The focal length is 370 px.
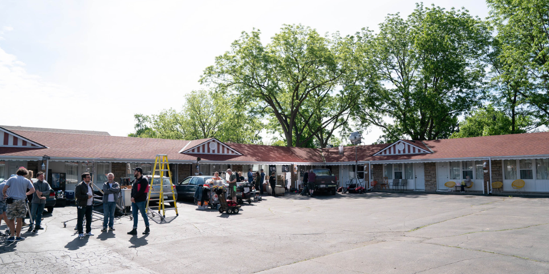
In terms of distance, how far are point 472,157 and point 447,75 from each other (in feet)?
46.7

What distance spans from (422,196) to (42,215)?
1942 cm

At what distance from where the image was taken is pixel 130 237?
366 inches

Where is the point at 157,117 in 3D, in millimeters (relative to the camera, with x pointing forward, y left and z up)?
(55542, 17545, 2976)

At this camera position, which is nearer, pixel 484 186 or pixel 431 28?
pixel 484 186

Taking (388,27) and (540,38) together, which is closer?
(540,38)

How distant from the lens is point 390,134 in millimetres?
40836

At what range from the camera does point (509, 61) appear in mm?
31316

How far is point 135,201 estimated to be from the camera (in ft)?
31.3

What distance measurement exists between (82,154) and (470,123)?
1563 inches

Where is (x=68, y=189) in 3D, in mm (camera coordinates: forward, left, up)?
(19804, 10993, -2819)

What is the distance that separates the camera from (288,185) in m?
29.0

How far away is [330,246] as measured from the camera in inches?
320

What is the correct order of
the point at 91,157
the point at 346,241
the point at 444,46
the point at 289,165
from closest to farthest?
1. the point at 346,241
2. the point at 91,157
3. the point at 289,165
4. the point at 444,46

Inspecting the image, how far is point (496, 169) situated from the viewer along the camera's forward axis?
24.6 metres

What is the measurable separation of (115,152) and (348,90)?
24.5m

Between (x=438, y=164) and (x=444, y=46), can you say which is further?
(x=444, y=46)

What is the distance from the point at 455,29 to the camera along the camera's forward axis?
36707 millimetres

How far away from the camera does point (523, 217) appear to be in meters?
12.2

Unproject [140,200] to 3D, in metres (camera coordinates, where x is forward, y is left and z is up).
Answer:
(9.56, 3.47, -1.65)

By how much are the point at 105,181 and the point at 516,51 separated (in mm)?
32908

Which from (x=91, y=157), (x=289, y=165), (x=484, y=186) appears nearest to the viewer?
(x=91, y=157)

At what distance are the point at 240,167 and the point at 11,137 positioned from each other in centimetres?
1360
